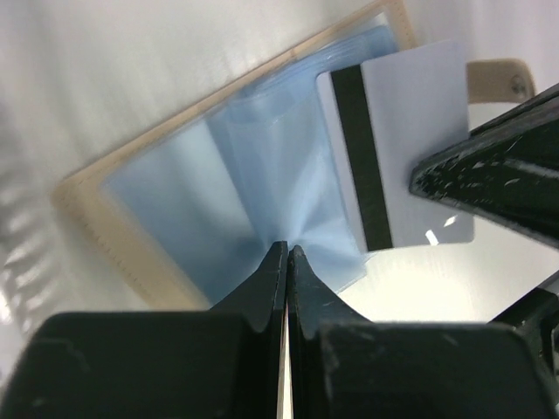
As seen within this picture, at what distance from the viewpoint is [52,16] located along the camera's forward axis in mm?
103

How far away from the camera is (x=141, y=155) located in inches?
4.68

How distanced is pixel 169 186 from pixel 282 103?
0.051 metres

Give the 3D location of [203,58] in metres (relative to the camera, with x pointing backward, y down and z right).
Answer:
(-0.123, -0.055, -0.029)

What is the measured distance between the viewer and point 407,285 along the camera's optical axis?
0.636ft

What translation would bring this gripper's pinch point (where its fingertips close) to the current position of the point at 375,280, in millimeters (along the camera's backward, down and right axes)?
(-34, 19, 48)

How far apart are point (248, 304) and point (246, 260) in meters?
0.054

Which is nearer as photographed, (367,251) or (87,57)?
(87,57)

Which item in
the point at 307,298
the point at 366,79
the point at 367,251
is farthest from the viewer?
the point at 367,251

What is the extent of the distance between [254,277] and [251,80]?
7.3 cm

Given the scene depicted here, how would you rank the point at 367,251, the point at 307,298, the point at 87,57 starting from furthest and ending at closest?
the point at 367,251
the point at 87,57
the point at 307,298

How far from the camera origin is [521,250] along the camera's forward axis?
23.1cm

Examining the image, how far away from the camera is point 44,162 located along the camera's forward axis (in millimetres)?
112

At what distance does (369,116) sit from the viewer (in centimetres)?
13.7

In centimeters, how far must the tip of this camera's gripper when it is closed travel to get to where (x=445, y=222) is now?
7.2

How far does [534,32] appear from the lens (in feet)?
0.606

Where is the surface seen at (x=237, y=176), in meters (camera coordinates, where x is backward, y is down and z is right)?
(-0.127, -0.012, -0.017)

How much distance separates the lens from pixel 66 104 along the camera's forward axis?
0.362ft

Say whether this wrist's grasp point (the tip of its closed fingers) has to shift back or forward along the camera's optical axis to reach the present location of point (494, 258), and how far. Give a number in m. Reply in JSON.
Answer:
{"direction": "forward", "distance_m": 0.071}

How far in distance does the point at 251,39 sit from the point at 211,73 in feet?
0.066

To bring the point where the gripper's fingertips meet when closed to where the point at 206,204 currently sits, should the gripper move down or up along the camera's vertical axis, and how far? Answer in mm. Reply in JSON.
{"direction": "up", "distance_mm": 21}

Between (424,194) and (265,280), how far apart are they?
0.081 metres

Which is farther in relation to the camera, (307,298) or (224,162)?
(224,162)

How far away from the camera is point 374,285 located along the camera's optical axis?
0.604ft

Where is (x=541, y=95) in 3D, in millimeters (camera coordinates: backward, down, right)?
(-122, -41, 93)

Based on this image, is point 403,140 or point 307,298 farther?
point 403,140

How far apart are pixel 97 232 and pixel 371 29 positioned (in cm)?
13.8
